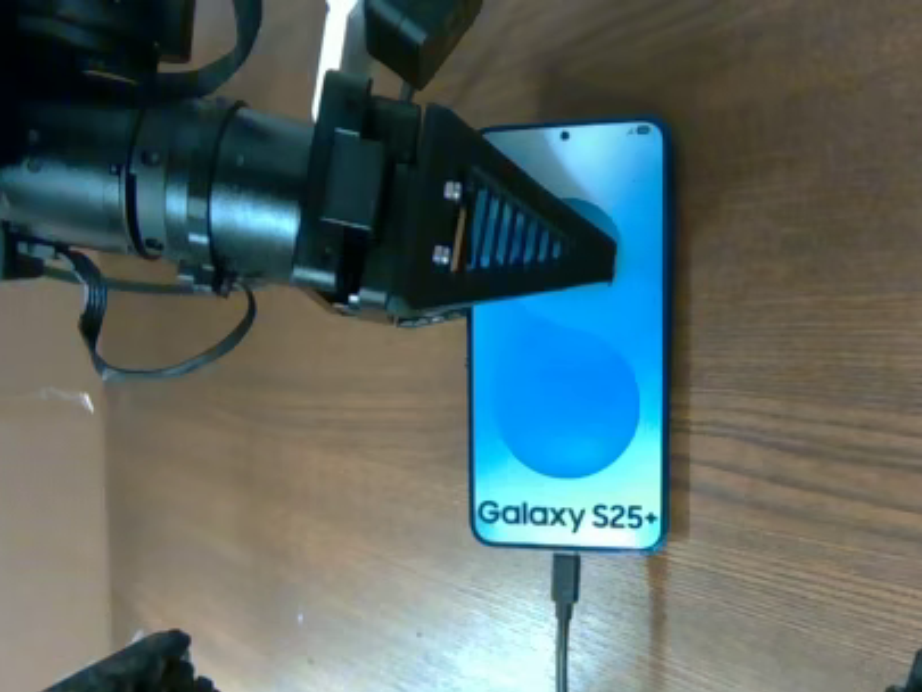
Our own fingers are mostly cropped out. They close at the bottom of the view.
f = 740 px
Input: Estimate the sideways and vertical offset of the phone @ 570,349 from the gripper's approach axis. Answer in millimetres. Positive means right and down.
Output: (4, 23)
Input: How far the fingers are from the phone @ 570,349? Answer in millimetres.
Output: 188
